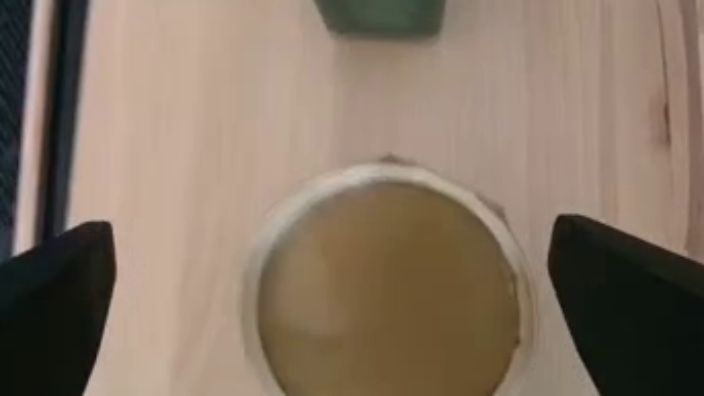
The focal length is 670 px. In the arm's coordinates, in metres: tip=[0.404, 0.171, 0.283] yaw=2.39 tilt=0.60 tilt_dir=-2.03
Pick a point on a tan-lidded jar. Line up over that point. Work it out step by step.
Tan-lidded jar: pixel (386, 302)
Where the gripper would land: (356, 254)
Gap right in the picture ≈ 0.005 m
Gap up in the picture ≈ -0.010 m
Picture right, in the arm's axes = (cos(yaw), sin(yaw)) = (cos(2.39), sin(2.39)) = (-0.731, 0.683)
Picture up, in the arm's axes = (-sin(yaw), cos(yaw)) = (-0.683, -0.731)
Move = gap right × picture right + gap up × picture up = 0.005 × (-0.731, 0.683) + (-0.010) × (-0.683, -0.731) = (0.003, 0.011) m
Goal = tip + move = (0.404, 0.171) + (0.003, 0.011) = (0.407, 0.182) m
Distance to move = √(0.003² + 0.011²) = 0.011 m
Already lined up (within 0.02 m)? 0.011 < 0.02, so yes
